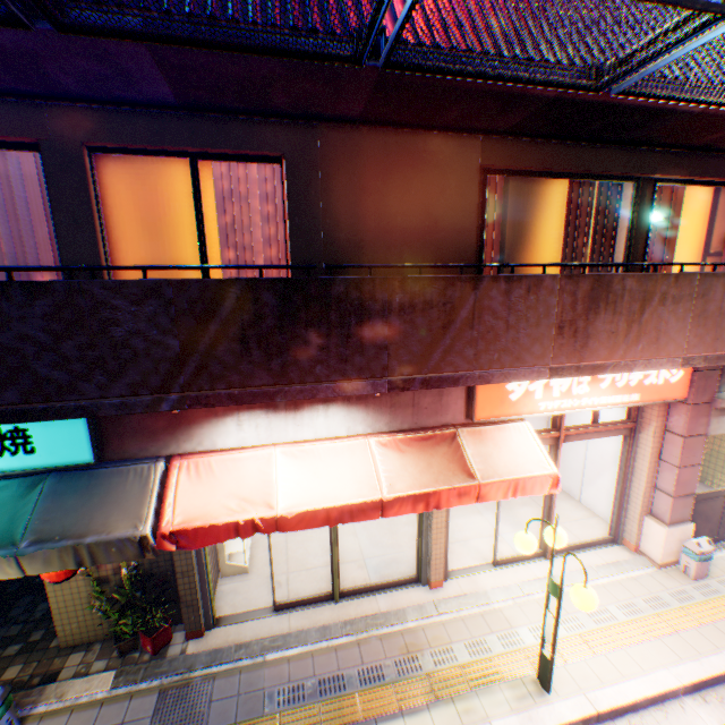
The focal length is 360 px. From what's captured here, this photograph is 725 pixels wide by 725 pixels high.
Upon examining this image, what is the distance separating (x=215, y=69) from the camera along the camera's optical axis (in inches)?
131

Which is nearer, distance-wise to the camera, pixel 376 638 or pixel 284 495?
pixel 284 495

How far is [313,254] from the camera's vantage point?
4711 millimetres

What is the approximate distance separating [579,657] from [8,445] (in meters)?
7.96

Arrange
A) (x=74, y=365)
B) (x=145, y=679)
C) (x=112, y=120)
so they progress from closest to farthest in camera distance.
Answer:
(x=74, y=365) < (x=112, y=120) < (x=145, y=679)

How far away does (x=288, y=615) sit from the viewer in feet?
19.6

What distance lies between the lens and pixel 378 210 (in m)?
4.77

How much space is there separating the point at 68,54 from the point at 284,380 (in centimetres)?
333

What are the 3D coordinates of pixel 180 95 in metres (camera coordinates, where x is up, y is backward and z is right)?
(2.79, -3.79, -1.90)

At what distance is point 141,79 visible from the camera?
3.48 m

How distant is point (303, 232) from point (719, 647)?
846 centimetres

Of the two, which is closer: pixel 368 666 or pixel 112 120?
pixel 112 120

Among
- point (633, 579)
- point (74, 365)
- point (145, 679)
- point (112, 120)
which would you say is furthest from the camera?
point (633, 579)

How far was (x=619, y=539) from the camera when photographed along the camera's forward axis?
292 inches

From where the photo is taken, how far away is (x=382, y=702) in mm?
4715

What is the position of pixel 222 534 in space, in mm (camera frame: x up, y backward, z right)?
(-1971, -4164, -1607)

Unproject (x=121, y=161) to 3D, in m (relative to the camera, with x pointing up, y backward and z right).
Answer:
(2.45, -4.42, -2.93)

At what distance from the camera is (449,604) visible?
20.0 ft

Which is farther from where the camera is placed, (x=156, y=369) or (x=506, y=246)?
(x=506, y=246)

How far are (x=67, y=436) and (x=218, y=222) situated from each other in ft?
10.3

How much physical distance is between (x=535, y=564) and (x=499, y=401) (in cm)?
386

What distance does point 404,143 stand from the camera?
4.67m

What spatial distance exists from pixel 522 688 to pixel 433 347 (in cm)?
484
